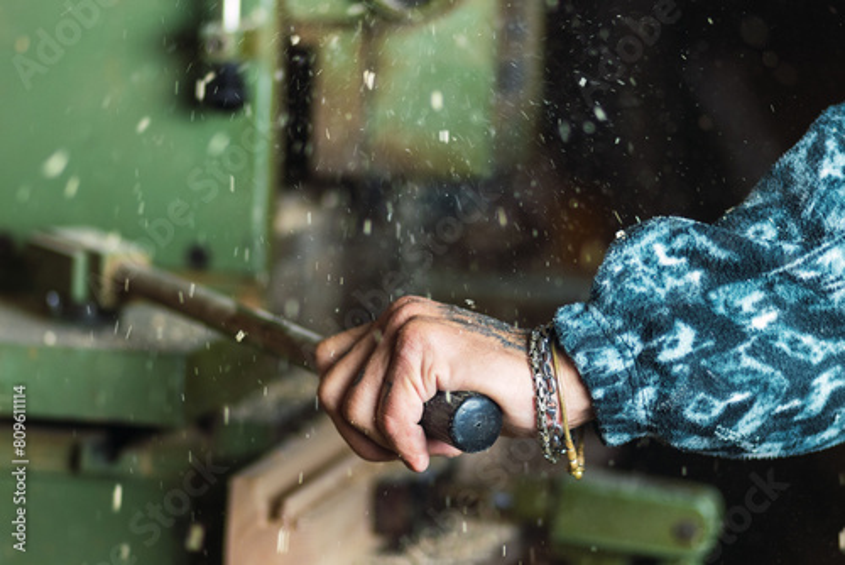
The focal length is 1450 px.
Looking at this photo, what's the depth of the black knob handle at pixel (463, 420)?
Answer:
Roughly 667 millimeters.
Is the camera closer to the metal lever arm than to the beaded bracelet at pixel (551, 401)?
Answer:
No
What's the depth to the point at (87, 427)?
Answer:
That's 965 millimeters.
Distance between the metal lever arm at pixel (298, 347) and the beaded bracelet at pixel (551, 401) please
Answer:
The distance is about 185 millimeters.
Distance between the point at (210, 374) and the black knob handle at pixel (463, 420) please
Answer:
Looks like 332 millimeters.
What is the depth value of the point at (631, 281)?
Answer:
Close to 672 millimeters.
